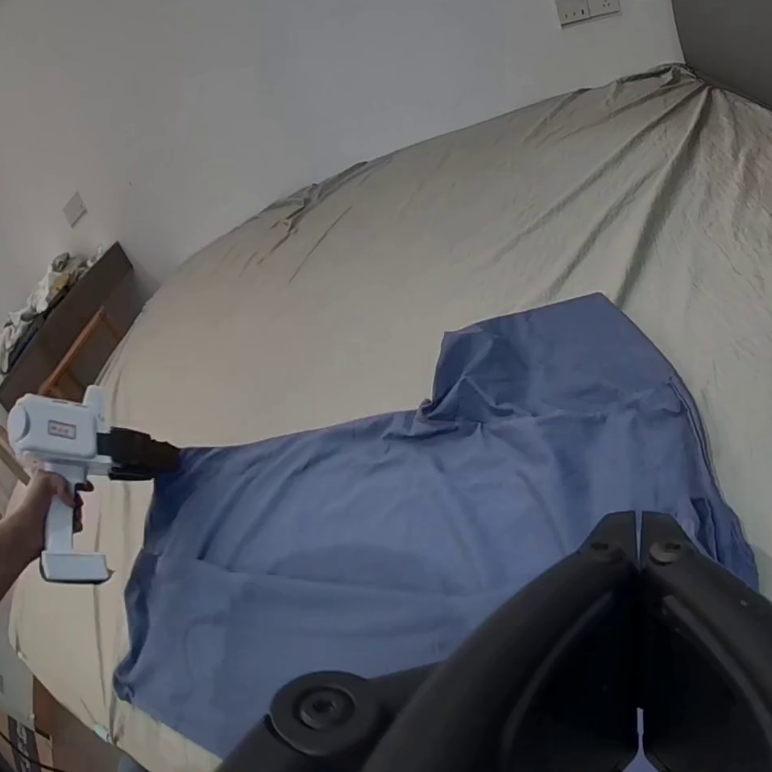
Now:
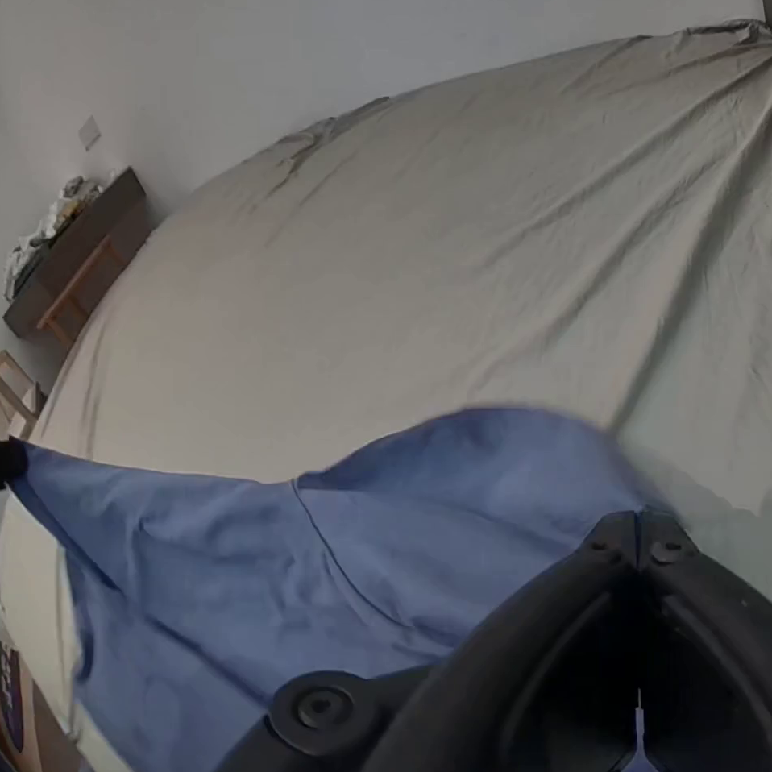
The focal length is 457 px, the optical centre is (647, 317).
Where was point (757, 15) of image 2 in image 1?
[677, 60]
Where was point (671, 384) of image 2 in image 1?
[639, 301]
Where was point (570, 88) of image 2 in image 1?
[530, 137]
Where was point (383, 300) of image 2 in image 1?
[415, 296]
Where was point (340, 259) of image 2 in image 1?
[366, 279]
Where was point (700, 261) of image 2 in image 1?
[649, 233]
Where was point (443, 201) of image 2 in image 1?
[446, 228]
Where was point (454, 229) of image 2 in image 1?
[461, 244]
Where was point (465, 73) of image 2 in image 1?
[433, 136]
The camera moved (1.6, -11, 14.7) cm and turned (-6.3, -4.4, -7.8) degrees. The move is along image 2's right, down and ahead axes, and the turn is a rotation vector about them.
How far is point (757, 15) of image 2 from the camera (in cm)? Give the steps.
Same point in image 1: (677, 60)
Lens distortion: too large to triangulate
Depth ~ 97.9 cm
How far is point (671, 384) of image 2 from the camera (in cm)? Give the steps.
Same point in image 1: (639, 301)
Lens distortion: small
Corrected for the turn = (639, 301) rotated by (6.3, 4.4, 7.8) degrees = (680, 252)
Disparity in y = 252 - 384 = -132 px
Pixels from centre = 252 - 317 = -65 px
Depth = (focal length * move down - pixels from centre * move ahead) / disparity = (457 * (-11) - (-65) * 14.7) / (-132) = (-5027 - (-955.5)) / (-132) = -4071.5 / (-132) = 30.8 cm
